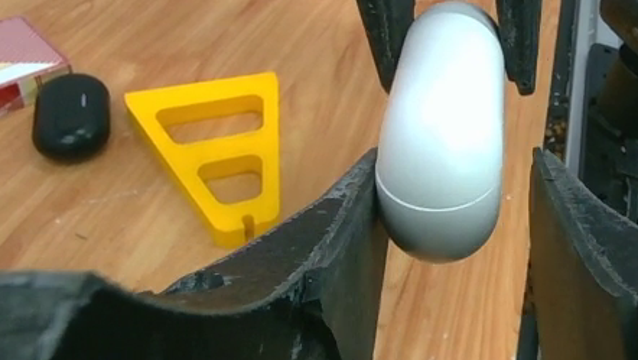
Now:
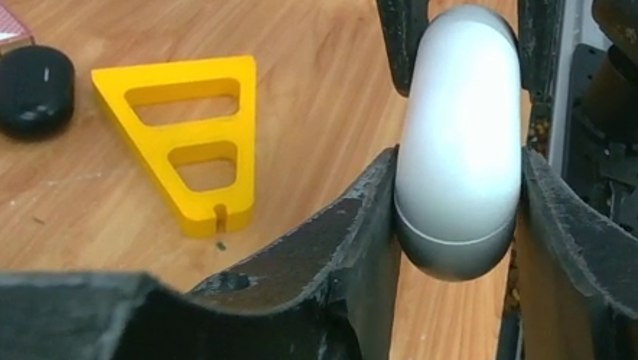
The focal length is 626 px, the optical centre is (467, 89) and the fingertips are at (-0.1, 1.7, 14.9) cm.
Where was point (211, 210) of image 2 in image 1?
[239, 221]
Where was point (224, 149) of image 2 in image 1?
[250, 163]
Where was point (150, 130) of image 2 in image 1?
[181, 148]
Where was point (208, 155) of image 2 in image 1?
[235, 169]
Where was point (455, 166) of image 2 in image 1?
[435, 151]
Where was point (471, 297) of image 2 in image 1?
[491, 296]
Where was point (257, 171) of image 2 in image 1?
[282, 182]
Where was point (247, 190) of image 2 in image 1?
[273, 200]
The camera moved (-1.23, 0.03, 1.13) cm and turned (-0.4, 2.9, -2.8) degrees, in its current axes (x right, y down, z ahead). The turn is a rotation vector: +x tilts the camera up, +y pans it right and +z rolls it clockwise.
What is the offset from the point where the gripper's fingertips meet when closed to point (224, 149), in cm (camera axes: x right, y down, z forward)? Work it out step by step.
Match in image 1: (250, 163)
Lens distortion: small
Without the rotation = (250, 163) rotated by (0.4, -2.9, 2.8) degrees = (211, 148)
Shift in x = 211 − 224 = -13 px
Pixels from centre = 211 − 467 = -256 px
Depth = (focal length × move right − pixels from centre × move ahead) ÷ shift = (626 × (-1.23) − (-256) × 1.13) ÷ (-13) = (-769.98 − (-289.28)) ÷ (-13) = -480.7 ÷ (-13) = 37.0 cm
Right of the camera = (x − centre x) × depth ÷ focal length = (224 − 467) × 37.0 ÷ 626 = -14.4 cm
Down from the camera = (y − centre y) × depth ÷ focal length = (149 − 89) × 37.0 ÷ 626 = 3.5 cm
From the fingertips = (right, down, depth) − fingertips = (-14.4, 3.5, 37.0) − (-0.1, 1.7, 14.9) = (-14.3, 1.8, 22.1) cm
Between the fingers? no
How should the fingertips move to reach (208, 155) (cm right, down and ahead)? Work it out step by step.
Match in image 1: (235, 169)
Lens distortion: small, but the shift is too small to rely on once the turn is undone
Depth by eye ≈ 35.8 cm
Right of the camera = (x − centre x) × depth ÷ focal length = (208 − 467) × 35.8 ÷ 626 = -14.8 cm
Down from the camera = (y − centre y) × depth ÷ focal length = (155 − 89) × 35.8 ÷ 626 = 3.8 cm
From the fingertips = (right, down, depth) − fingertips = (-14.8, 3.8, 35.8) − (-0.1, 1.7, 14.9) = (-14.7, 2.1, 20.9) cm
Between the fingers? no
